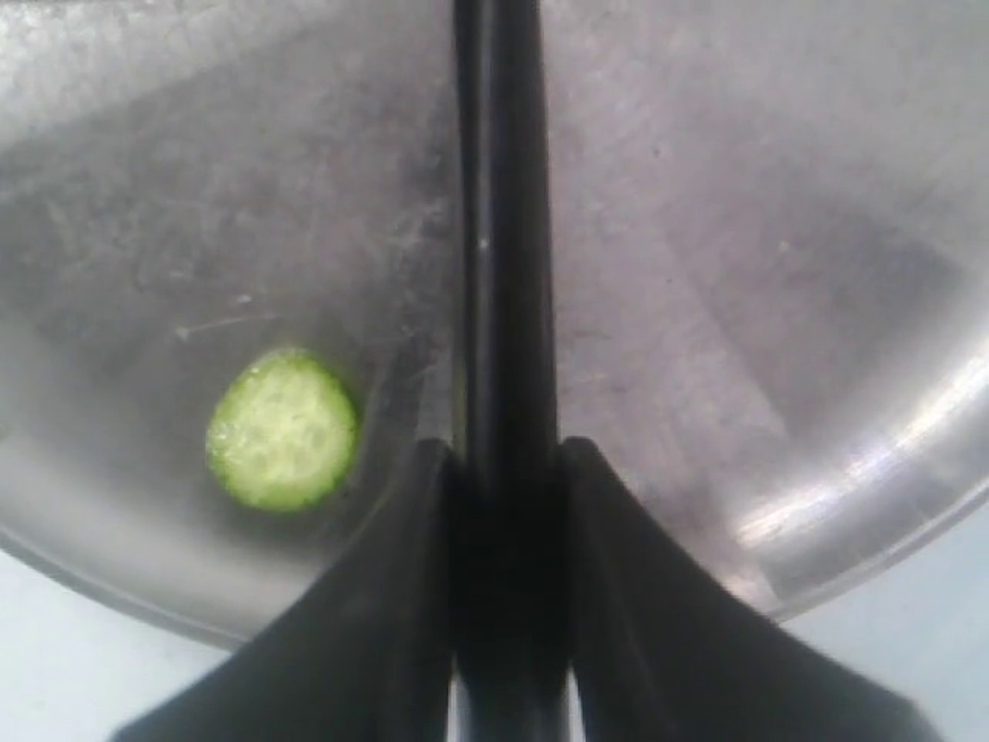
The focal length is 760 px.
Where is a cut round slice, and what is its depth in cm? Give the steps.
Pixel: (282, 428)
Edge pixels: (228, 492), (340, 380)
Size in pixels = √((340 - 228)² + (492 - 380)²) = 158 px
Real size ≈ 2.7 cm
Depth = focal length × real size / size in pixels = 760 × 2.7 / 158 = 13.0 cm
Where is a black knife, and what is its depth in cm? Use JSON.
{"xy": [502, 232], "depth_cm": 10.9}
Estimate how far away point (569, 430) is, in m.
0.140
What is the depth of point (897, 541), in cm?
15.1
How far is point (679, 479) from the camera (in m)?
0.144
